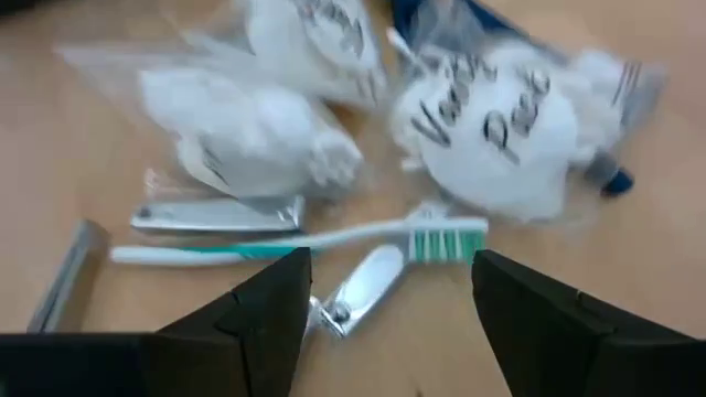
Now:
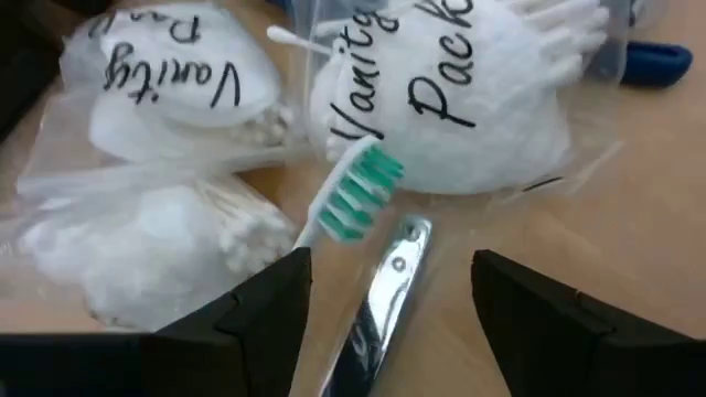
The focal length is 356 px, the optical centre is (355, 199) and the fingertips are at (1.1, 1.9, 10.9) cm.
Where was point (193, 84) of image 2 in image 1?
[334, 21]
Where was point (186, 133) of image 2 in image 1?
[310, 57]
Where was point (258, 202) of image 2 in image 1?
[341, 131]
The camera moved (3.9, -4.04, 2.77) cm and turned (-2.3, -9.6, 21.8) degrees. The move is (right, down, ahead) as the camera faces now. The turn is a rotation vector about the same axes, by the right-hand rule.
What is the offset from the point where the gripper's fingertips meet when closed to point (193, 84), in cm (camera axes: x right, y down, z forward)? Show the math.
Same point in image 1: (334, 21)
Lens distortion: small
Corrected for the turn = (334, 21) rotated by (2.3, 9.6, -21.8) degrees = (324, 15)
Shift in x = 324 - 193 = 131 px
Pixels from centre = 324 - 355 = -31 px
Depth = (focal length * move right - pixels from centre * move ahead) / shift = (356 * 3.9 - (-31) * 2.77) / 131 = (1388.4 - (-85.87)) / 131 = 1474.27 / 131 = 11.3 cm
Right of the camera = (x - centre x) * depth / focal length = (193 - 355) * 11.3 / 356 = -5.1 cm
Down from the camera = (y - centre y) * depth / focal length = (84 - 199) * 11.3 / 356 = -3.7 cm
From the fingertips = (right, down, depth) - fingertips = (-5.1, -3.7, 11.3) - (1.1, 1.9, 10.9) = (-6.2, -5.6, 0.4) cm
Would the fingertips close on that exact spot? no
